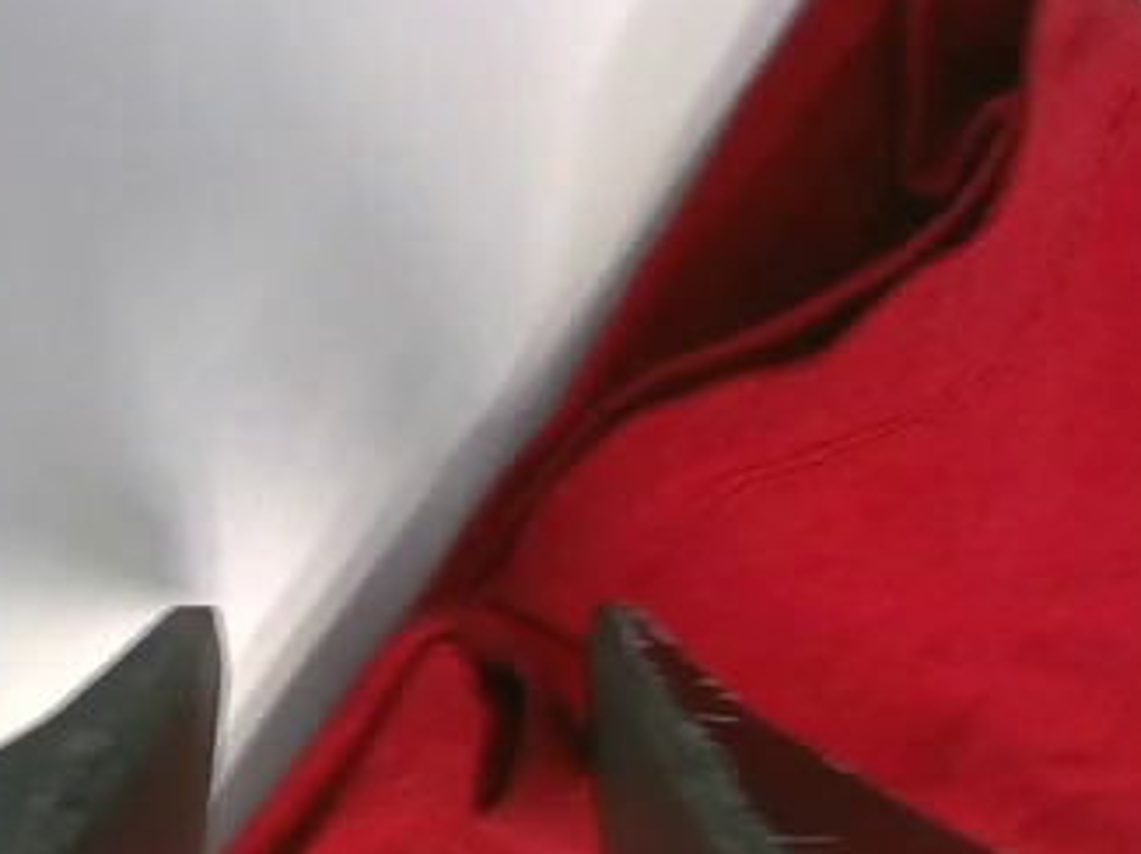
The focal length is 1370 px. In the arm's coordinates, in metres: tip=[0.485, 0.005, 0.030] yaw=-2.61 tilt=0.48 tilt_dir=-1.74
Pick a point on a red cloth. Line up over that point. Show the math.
Red cloth: pixel (1006, 432)
Going straight down, the gripper lands at: (346, 559)
Gap right in the picture ≈ 0.088 m
Gap up in the picture ≈ 0.005 m
Picture right, in the arm's axes = (cos(yaw), sin(yaw)) = (cos(-2.61), sin(-2.61)) = (-0.862, -0.507)
Picture up, in the arm's axes = (-sin(yaw), cos(yaw)) = (0.507, -0.862)
Move = gap right × picture right + gap up × picture up = 0.088 × (-0.862, -0.507) + 0.005 × (0.507, -0.862) = (-0.073, -0.049) m
Goal = tip + move = (0.485, 0.005) + (-0.073, -0.049) = (0.412, -0.044) m
Length of the move = √((-0.073)² + (-0.049)²) = 0.088 m
Lined up already (within 0.02 m)? 0.088 ≥ 0.02, so no
